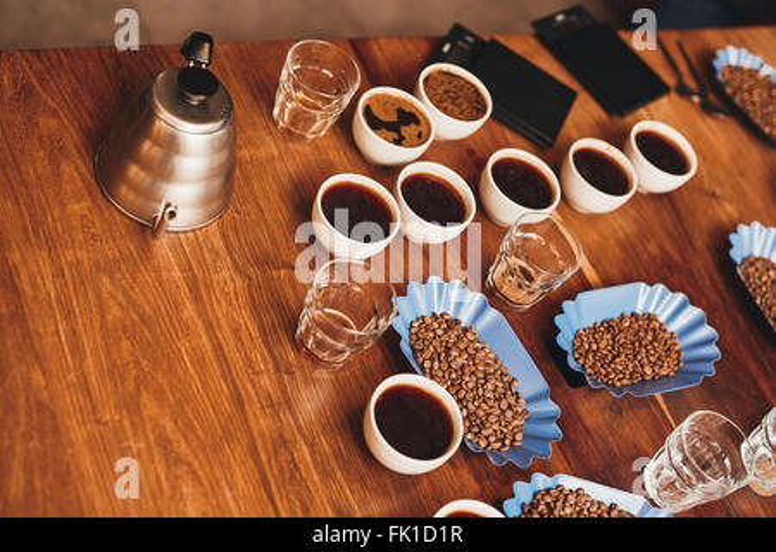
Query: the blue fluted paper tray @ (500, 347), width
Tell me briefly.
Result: 0.10 m
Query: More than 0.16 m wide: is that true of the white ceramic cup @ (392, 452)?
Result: No.
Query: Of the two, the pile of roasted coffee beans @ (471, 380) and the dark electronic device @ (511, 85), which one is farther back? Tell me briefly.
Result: It's the dark electronic device.
